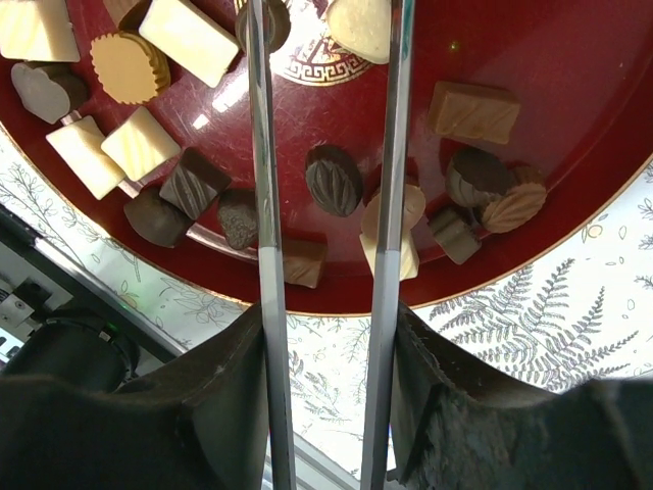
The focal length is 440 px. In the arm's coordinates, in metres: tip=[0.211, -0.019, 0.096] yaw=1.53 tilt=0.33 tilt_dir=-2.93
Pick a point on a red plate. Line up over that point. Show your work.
Red plate: pixel (603, 63)
Spot straight below the gripper: (345, 205)
Error right in the picture ≈ 0.109 m
Error up in the picture ≈ 0.061 m
Picture right, in the arm's axes = (cos(yaw), sin(yaw)) = (cos(1.53), sin(1.53)) = (0.041, 0.999)
Picture up, in the arm's axes = (-sin(yaw), cos(yaw)) = (-0.999, 0.041)
Move = error right × picture right + error up × picture up = 0.109 × (0.041, 0.999) + 0.061 × (-0.999, 0.041) = (-0.056, 0.111) m
New position = tip + move = (0.211, -0.019) + (-0.056, 0.111) = (0.155, 0.092) m
Length of the move = √((-0.056)² + 0.111²) = 0.124 m
Lined up before the move (within 0.02 m)? 0.124 ≥ 0.02, so no
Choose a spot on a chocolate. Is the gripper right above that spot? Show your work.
Chocolate: pixel (333, 176)
Spot straight below the gripper: (345, 205)
Error right in the picture ≈ -0.006 m
Error up in the picture ≈ 0.014 m
Picture right, in the arm's axes = (cos(yaw), sin(yaw)) = (cos(1.53), sin(1.53)) = (0.041, 0.999)
Picture up, in the arm's axes = (-sin(yaw), cos(yaw)) = (-0.999, 0.041)
Move = error right × picture right + error up × picture up = -0.006 × (0.041, 0.999) + 0.014 × (-0.999, 0.041) = (-0.014, -0.005) m
New position = tip + move = (0.211, -0.019) + (-0.014, -0.005) = (0.197, -0.024) m
Length of the move = √((-0.014)² + (-0.005)²) = 0.015 m
Lined up (within 0.02 m)? 0.015 < 0.02, so yes
